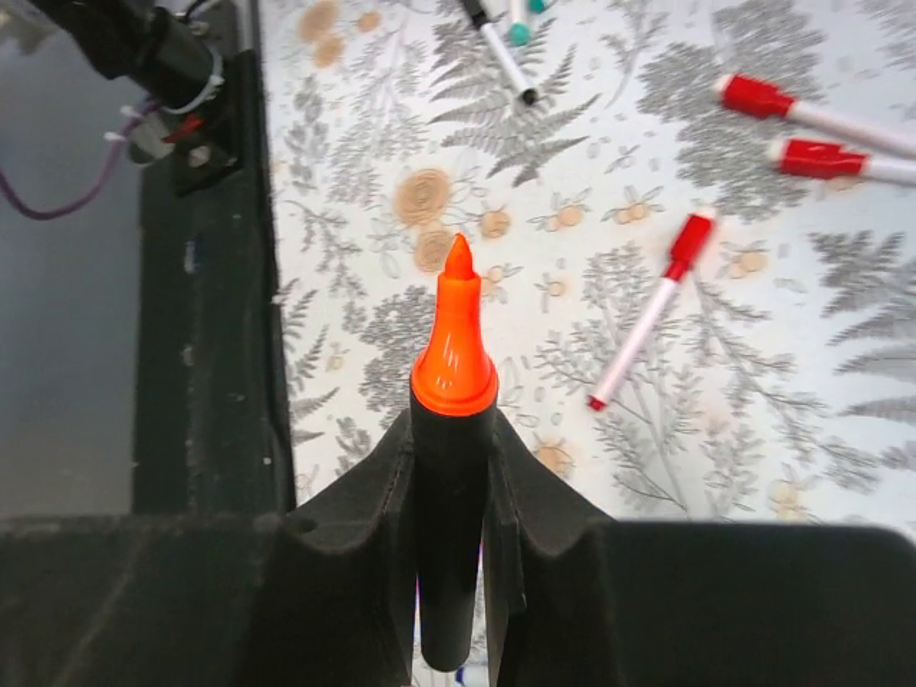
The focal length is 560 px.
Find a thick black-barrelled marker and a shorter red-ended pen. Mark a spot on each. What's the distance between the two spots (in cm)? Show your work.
Thick black-barrelled marker: pixel (452, 378), depth ~ 10.1 cm
Shorter red-ended pen: pixel (697, 228), depth ~ 26.4 cm
Offset in the image plane ~ 13.0 cm
Depth offset = 26.4 - 10.1 = 16.3 cm
Total distance = sqrt(offset in the image plane**2 + depth offset**2) = sqrt(13.0**2 + 16.3**2) = 20.8 cm
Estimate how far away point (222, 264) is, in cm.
41.4
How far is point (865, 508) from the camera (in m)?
0.22
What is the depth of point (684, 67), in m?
0.30
